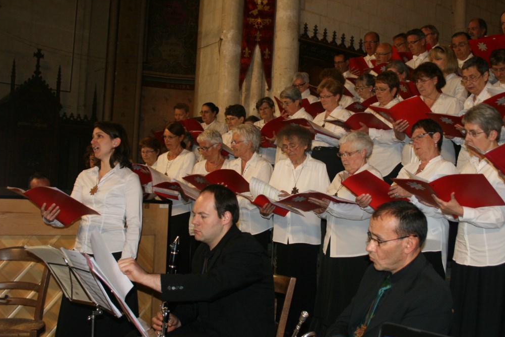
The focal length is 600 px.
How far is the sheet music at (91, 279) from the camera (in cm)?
288.1
